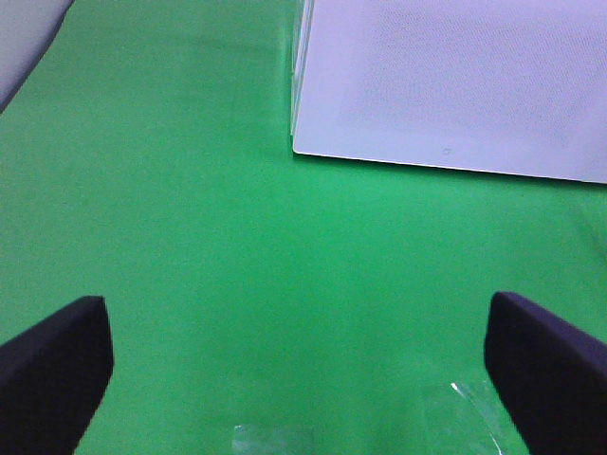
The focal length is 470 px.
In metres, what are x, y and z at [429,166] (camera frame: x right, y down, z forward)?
(0.146, -0.046, 0.538)

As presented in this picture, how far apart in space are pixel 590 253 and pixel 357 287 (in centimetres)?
25.0

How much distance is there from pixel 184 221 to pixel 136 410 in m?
0.18

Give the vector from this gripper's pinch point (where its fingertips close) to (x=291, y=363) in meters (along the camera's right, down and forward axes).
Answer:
(-0.008, 0.095, 0.257)

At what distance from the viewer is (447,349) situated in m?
0.40

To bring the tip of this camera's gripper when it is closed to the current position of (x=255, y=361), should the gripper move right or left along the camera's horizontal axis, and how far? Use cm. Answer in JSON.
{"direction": "left", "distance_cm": 3.7}

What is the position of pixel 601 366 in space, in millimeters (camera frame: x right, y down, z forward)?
(53, 28, 83)

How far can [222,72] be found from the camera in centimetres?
63.8

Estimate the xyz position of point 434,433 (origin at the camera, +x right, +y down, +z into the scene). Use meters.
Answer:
(0.099, 0.170, 0.353)

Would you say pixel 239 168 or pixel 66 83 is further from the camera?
pixel 66 83

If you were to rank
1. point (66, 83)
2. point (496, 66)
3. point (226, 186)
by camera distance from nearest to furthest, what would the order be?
point (496, 66)
point (226, 186)
point (66, 83)

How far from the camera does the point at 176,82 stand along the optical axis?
613 mm

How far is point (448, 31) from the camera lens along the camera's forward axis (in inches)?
16.67

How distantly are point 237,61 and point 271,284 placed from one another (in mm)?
366

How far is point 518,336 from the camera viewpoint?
4.18 inches

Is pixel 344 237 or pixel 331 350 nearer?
pixel 331 350

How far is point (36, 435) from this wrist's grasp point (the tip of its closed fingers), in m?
0.06

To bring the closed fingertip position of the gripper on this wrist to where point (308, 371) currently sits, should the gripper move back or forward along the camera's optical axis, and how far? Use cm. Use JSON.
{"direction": "forward", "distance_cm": 25.5}

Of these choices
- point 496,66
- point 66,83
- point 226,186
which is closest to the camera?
point 496,66

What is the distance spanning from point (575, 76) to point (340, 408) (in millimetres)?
377

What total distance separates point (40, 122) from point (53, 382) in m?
0.53

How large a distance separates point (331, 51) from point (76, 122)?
0.31m

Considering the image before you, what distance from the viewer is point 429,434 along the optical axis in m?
0.35

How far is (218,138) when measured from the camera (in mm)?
548

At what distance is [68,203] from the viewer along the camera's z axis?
46.7 centimetres

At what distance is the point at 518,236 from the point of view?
0.49 m

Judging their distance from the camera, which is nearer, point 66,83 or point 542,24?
point 542,24
